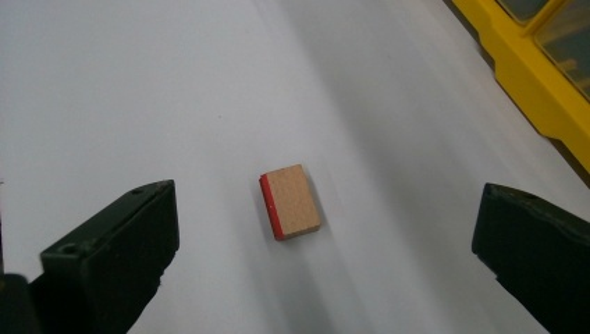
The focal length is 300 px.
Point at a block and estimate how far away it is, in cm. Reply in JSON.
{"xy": [290, 202], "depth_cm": 15.7}
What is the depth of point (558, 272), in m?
0.063
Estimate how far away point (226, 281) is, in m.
0.158
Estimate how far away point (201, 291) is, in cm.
15.5
